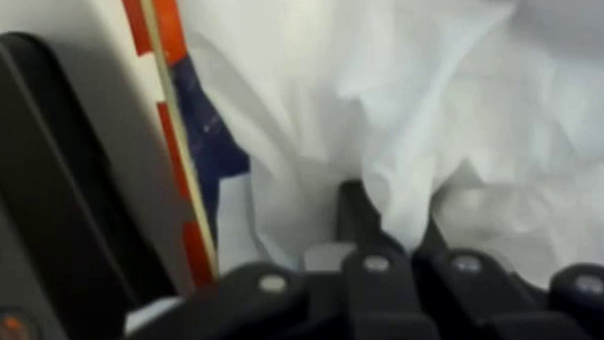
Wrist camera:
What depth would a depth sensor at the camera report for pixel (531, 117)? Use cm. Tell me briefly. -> 15.5cm, roughly.
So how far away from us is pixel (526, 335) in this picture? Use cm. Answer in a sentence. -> It's 10.4cm away.
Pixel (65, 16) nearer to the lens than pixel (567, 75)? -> No
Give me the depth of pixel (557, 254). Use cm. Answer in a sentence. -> I'd estimate 16.0cm.
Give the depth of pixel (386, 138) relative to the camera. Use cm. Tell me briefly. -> Maybe 14.8cm.
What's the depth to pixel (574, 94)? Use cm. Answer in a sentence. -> The depth is 15.7cm.
